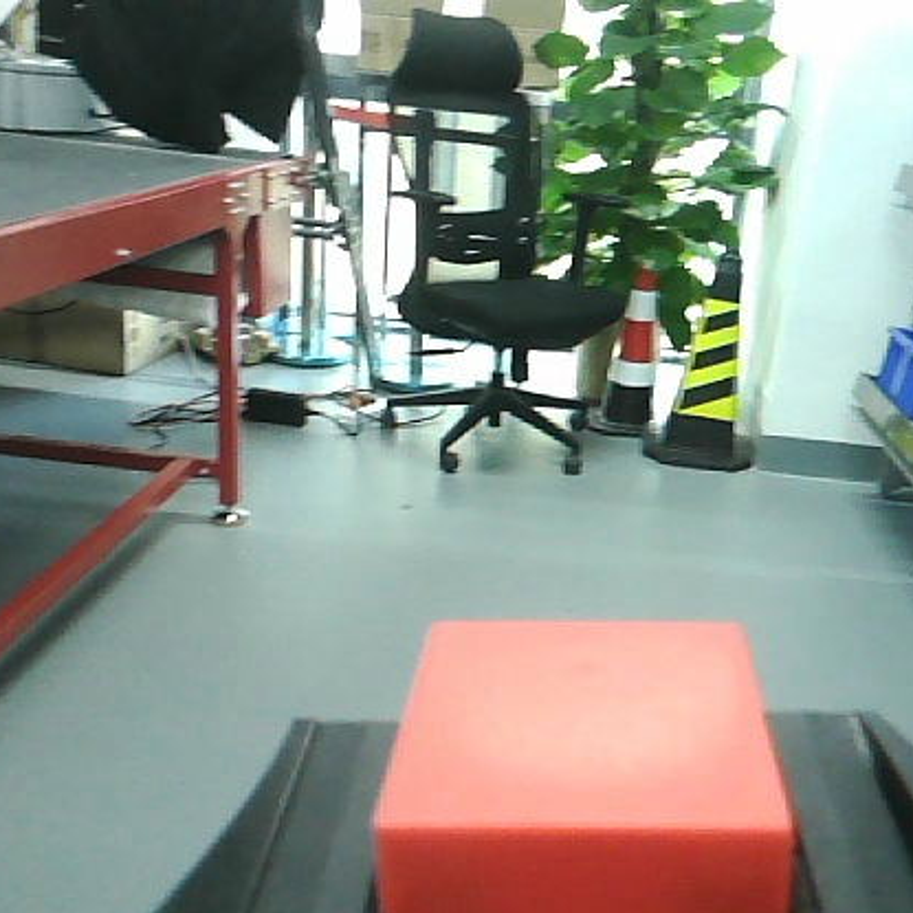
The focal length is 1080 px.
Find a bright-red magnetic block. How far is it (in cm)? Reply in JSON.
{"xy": [584, 815], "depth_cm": 8.1}
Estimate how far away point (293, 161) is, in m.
2.626
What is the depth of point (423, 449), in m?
3.078
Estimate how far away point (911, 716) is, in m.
2.003
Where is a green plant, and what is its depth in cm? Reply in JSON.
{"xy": [652, 115], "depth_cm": 323.3}
